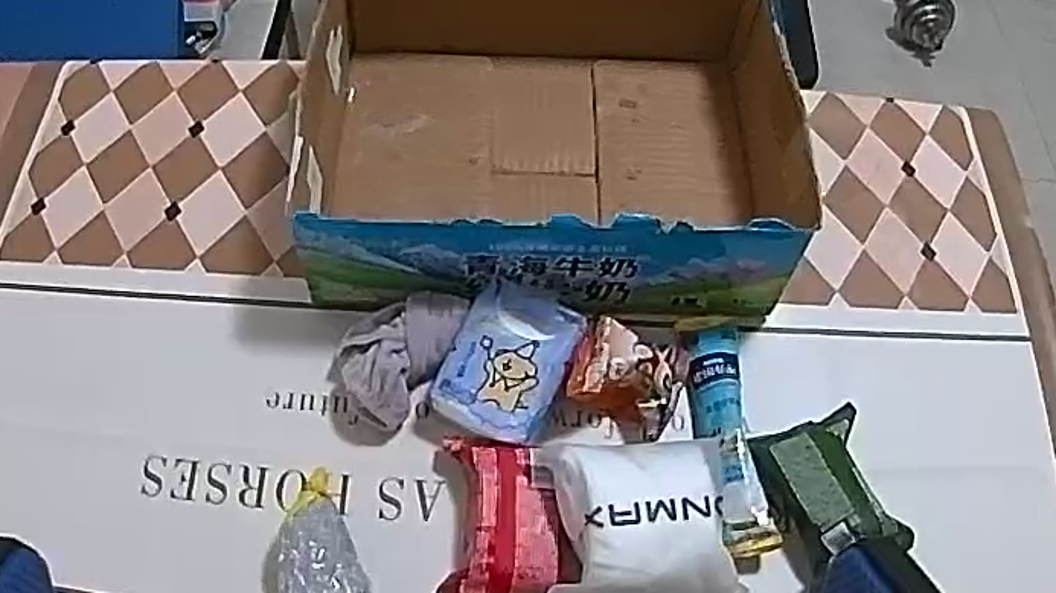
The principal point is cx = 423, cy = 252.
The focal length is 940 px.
What are the camera-frame x, y, z coordinates of the blue tube, in mm? The axes are x right, y down, z forward. (179, 88, 566)
Find the white pouch in the camera frame (x right, y down, z forward) and report its coordinates in mm. (112, 143, 486)
